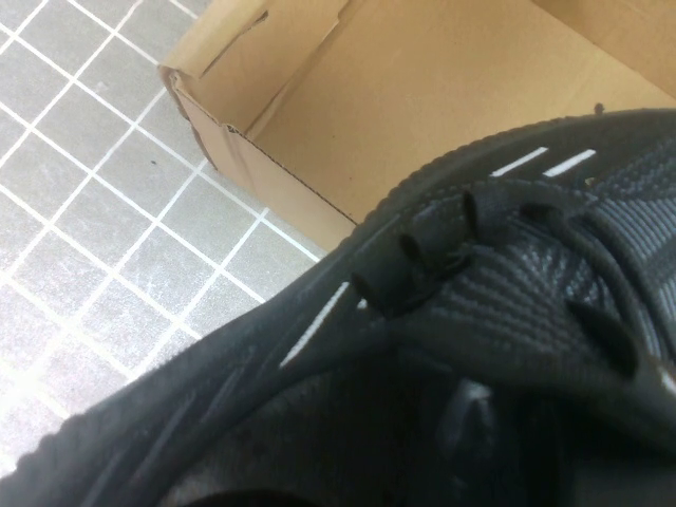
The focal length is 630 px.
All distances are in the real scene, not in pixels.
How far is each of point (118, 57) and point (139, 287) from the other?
0.480 feet

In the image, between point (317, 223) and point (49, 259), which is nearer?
point (317, 223)

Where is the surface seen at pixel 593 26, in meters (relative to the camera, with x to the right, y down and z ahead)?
(0.158, -0.141, 0.384)

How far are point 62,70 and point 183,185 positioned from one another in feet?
0.347

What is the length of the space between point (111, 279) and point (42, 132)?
10.1 centimetres

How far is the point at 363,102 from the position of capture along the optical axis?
38.8 cm

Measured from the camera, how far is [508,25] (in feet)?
1.304

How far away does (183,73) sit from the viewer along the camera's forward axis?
26.3 cm

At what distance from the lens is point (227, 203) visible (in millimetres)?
384

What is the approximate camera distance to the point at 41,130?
39.0cm

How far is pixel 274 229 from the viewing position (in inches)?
15.05

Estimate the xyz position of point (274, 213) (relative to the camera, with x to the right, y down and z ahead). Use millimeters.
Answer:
(-33, -29, 384)

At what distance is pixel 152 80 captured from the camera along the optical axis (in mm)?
397

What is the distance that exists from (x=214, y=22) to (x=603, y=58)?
0.830 feet

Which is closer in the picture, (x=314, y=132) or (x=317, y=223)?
(x=317, y=223)

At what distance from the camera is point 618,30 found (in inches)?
14.70

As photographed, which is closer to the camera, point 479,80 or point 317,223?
point 317,223

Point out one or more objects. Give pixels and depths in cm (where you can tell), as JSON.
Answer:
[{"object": "box", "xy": [349, 116], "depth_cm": 38.7}, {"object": "shoe", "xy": [507, 255]}]
